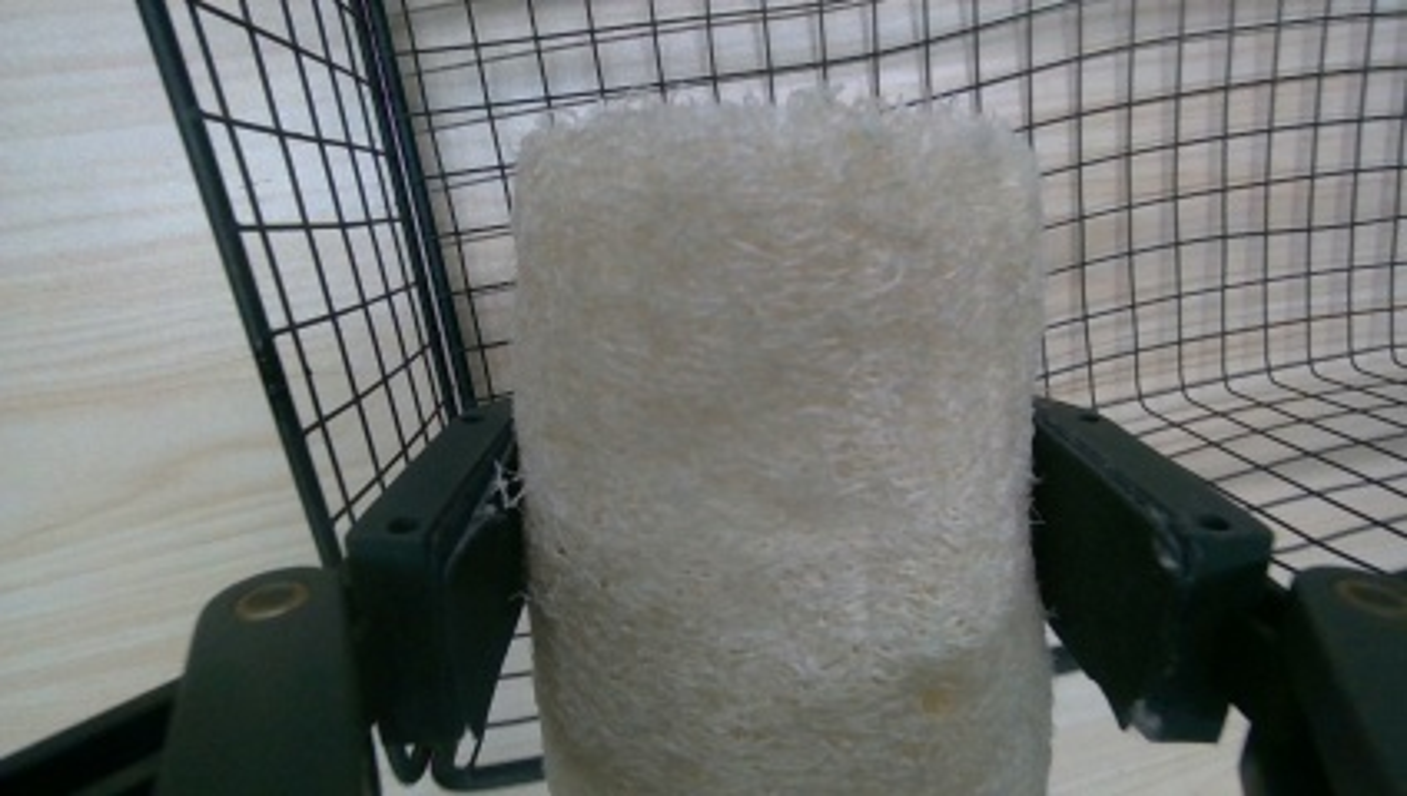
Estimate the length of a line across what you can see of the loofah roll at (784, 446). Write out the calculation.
Real size ≈ 5.3 cm
Endpoints: (523, 453), (1027, 441)
Size in the image = √((1027 - 523)² + (453 - 441)²) = 504 px
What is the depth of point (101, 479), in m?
0.169
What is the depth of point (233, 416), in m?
0.169
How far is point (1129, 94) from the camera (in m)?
0.180
